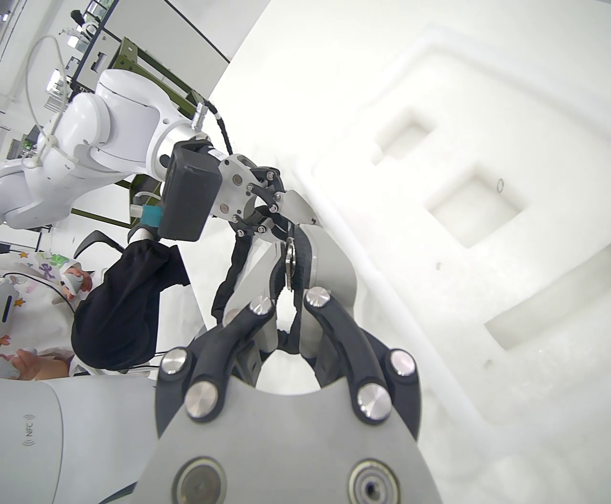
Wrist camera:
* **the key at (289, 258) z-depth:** 0.120 m
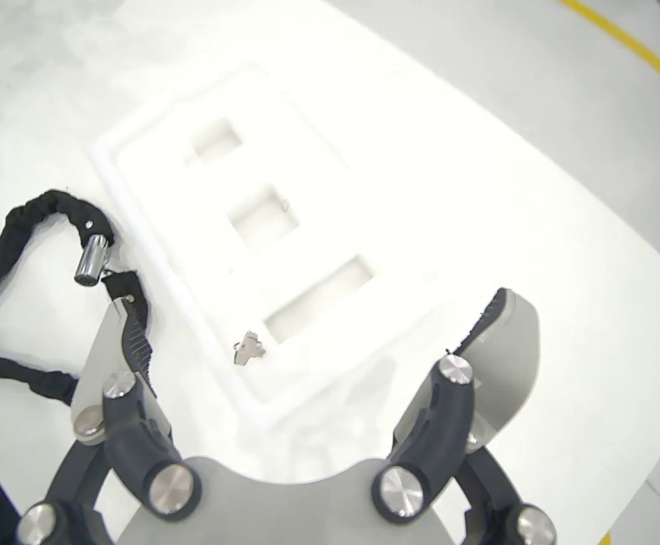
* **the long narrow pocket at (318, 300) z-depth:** 0.250 m
